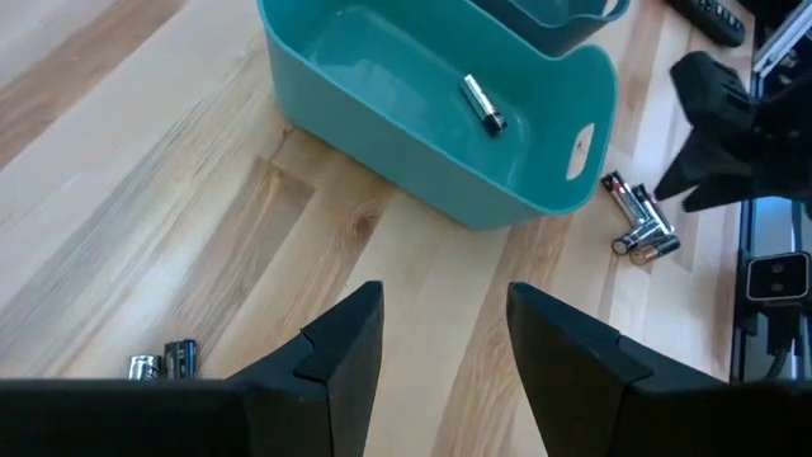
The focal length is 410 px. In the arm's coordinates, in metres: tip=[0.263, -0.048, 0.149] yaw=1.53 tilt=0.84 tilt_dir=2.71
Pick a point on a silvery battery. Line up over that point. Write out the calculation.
Silvery battery: at (145, 363)
Going straight down, the gripper lands at: (327, 365)
Gap right in the picture ≈ -0.091 m
Gap up in the picture ≈ -0.003 m
Picture right, in the arm's axes = (cos(yaw), sin(yaw)) = (cos(1.53), sin(1.53)) = (0.041, 0.999)
Picture up, in the arm's axes = (-sin(yaw), cos(yaw)) = (-0.999, 0.041)
Move = gap right · picture right + gap up · picture up = -0.091 · (0.041, 0.999) + (-0.003) · (-0.999, 0.041) = (-0.001, -0.091) m
Target = tip + move = (0.263, -0.048) + (-0.001, -0.091) = (0.262, -0.139) m
Length of the move = √((-0.001)² + (-0.091)²) = 0.091 m
Lined up before moving (within 0.02 m)? 0.091 ≥ 0.02, so no
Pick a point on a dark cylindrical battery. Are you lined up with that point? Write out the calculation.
Dark cylindrical battery: at (664, 246)
Going straight down, the gripper lands at: (327, 365)
Gap right in the picture ≈ 0.284 m
Gap up in the picture ≈ 0.108 m
Picture right, in the arm's axes = (cos(yaw), sin(yaw)) = (cos(1.53), sin(1.53)) = (0.041, 0.999)
Picture up, in the arm's axes = (-sin(yaw), cos(yaw)) = (-0.999, 0.041)
Move = gap right · picture right + gap up · picture up = 0.284 · (0.041, 0.999) + 0.108 · (-0.999, 0.041) = (-0.096, 0.288) m
Target = tip + move = (0.263, -0.048) + (-0.096, 0.288) = (0.167, 0.240) m
Length of the move = √((-0.096)² + 0.288²) = 0.304 m
Lined up (within 0.02 m)? 0.304 ≥ 0.02, so no
